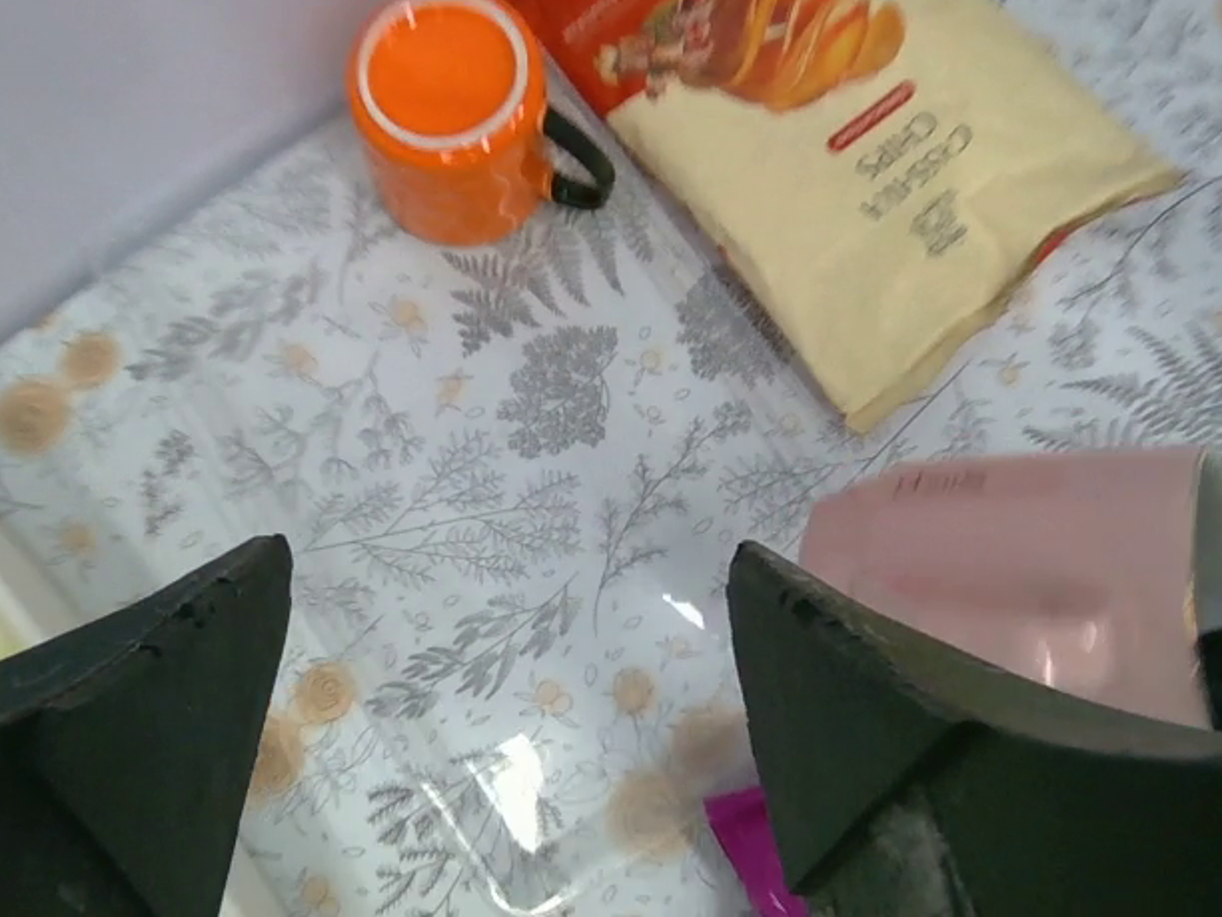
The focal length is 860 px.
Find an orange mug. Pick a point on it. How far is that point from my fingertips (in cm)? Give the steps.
Where the fingertips would meet: pixel (502, 555), depth ≈ 14.9 cm
Orange mug: pixel (456, 118), depth ≈ 34.6 cm
Forward = object depth − fingertip depth = 34.6 − 14.9 = 19.7 cm
Right of the fingertips ≈ -2.2 cm
Down from the fingertips ≈ -15.1 cm
Straight-line distance = √(forward² + right² + down²) = √(19.7² + (-2.2)² + (-15.1)²) = 24.9 cm
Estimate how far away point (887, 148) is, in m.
0.398
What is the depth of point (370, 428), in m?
0.418
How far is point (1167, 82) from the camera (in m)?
0.425
